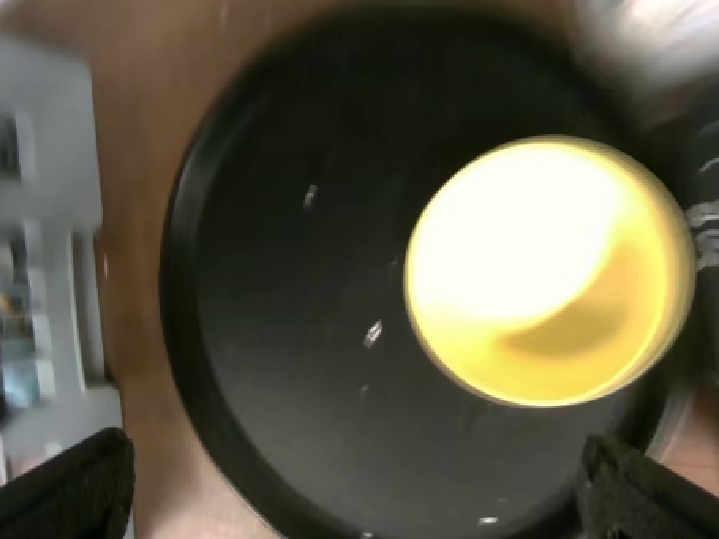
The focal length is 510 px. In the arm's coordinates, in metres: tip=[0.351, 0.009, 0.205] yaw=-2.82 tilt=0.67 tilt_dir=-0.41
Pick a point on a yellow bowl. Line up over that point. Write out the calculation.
Yellow bowl: pixel (549, 277)
Where the gripper would land: (548, 338)
Offset right in the picture ≈ -0.001 m
Offset up in the picture ≈ 0.032 m
Picture right, in the arm's axes = (cos(yaw), sin(yaw)) = (cos(-2.82), sin(-2.82)) = (-0.949, -0.316)
Picture up, in the arm's axes = (-sin(yaw), cos(yaw)) = (0.316, -0.949)
Move = offset right * picture right + offset up * picture up = -0.001 * (-0.949, -0.316) + 0.032 * (0.316, -0.949) = (0.011, -0.030) m
Target = tip + move = (0.351, 0.009) + (0.011, -0.030) = (0.362, -0.021) m
Distance to move = sqrt(0.011^2 + (-0.030)^2) = 0.032 m
Already lined up (within 0.02 m)? 0.032 >= 0.02, so no
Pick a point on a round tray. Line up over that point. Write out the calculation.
Round tray: pixel (383, 465)
Where the gripper would land: (548, 338)
Offset right in the picture ≈ -0.104 m
Offset up in the picture ≈ -0.091 m
Picture right, in the arm's axes = (cos(yaw), sin(yaw)) = (cos(-2.82), sin(-2.82)) = (-0.949, -0.316)
Picture up, in the arm's axes = (-sin(yaw), cos(yaw)) = (0.316, -0.949)
Move = offset right * picture right + offset up * picture up = -0.104 * (-0.949, -0.316) + (-0.091) * (0.316, -0.949) = (0.070, 0.119) m
Target = tip + move = (0.351, 0.009) + (0.070, 0.119) = (0.421, 0.128) m
Distance to move = sqrt(0.070^2 + 0.119^2) = 0.138 m
Already lined up (within 0.02 m)? 0.138 >= 0.02, so no
